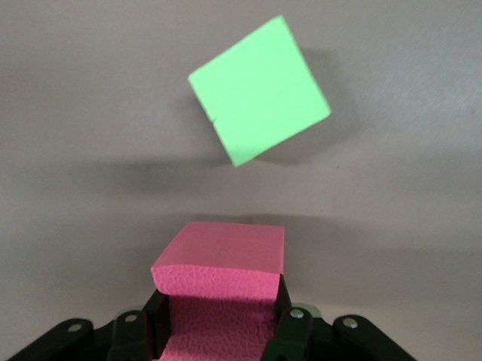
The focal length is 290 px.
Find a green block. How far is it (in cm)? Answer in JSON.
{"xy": [258, 93], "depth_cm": 16.1}
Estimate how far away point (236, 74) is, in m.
0.16
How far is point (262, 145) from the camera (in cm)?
16.4
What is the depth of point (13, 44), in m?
0.25
